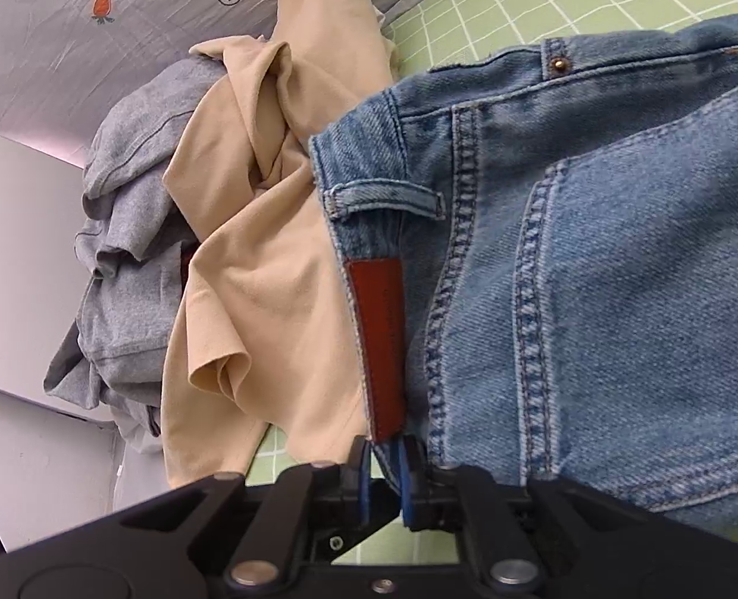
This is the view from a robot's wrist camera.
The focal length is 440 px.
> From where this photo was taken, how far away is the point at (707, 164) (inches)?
The point at (707, 164) sits about 4.0 inches away.
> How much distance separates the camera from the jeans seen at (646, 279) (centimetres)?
Roughly 11.4 centimetres.
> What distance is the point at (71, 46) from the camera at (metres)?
About 0.448 metres from the camera.
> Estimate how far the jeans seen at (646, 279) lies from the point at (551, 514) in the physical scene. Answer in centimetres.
They're about 8.2 centimetres apart.
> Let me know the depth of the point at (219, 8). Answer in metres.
The camera is 0.430 metres from the point at (219, 8).
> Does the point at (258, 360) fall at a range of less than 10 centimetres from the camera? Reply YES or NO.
NO
